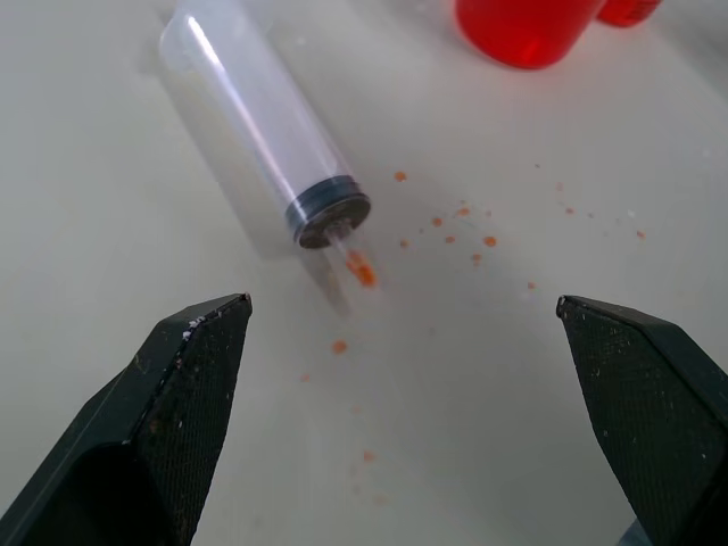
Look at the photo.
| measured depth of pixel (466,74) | 26.5 centimetres |
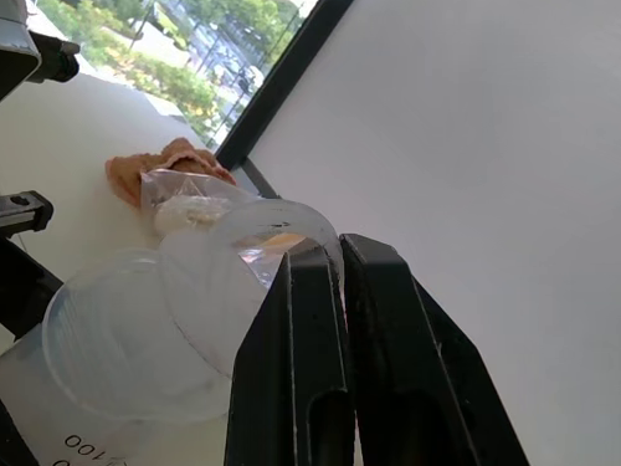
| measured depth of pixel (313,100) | 84.1 centimetres |
